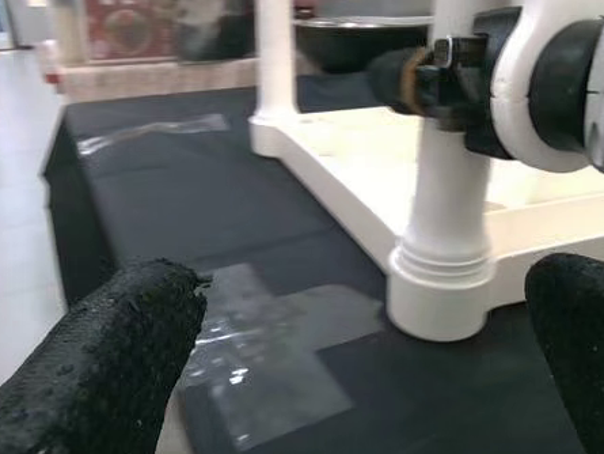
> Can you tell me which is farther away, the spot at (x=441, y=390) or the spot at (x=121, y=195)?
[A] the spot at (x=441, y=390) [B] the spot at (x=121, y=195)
[B] the spot at (x=121, y=195)
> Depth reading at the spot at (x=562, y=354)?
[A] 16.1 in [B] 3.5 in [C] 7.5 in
[B] 3.5 in
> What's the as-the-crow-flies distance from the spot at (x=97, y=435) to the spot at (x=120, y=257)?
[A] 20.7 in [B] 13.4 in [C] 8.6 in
[B] 13.4 in
